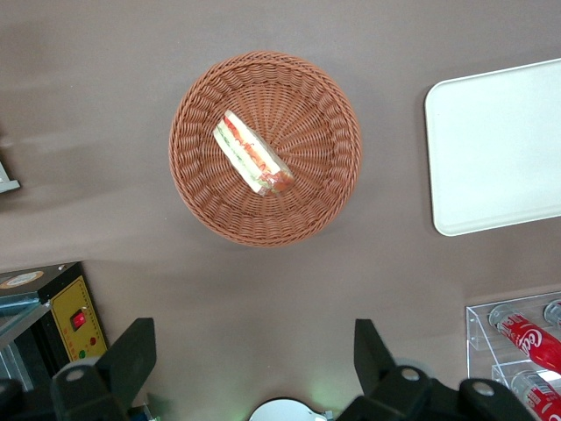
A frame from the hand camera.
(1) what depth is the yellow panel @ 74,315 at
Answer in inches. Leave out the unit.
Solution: 22.2
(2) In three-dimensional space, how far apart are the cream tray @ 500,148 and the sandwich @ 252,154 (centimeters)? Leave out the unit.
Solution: 42.6
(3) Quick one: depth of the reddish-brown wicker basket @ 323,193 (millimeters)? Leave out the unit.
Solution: 565
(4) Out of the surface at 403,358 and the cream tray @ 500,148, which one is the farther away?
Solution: surface at 403,358
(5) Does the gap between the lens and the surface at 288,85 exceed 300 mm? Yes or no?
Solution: Yes.
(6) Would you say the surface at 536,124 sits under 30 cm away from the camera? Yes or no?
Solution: No.
